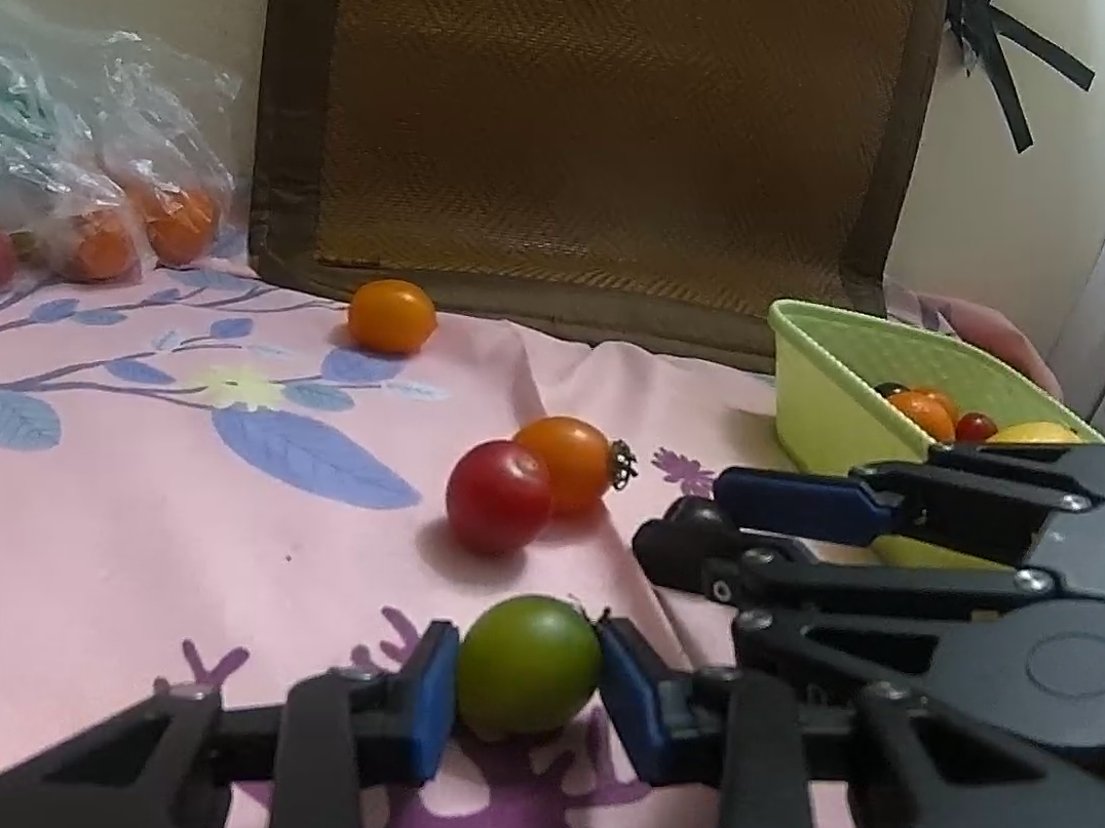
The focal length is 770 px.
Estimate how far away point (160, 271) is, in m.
0.311
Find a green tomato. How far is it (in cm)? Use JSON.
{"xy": [530, 665], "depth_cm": 13.4}
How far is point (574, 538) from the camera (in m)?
0.214
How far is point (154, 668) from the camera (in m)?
0.141
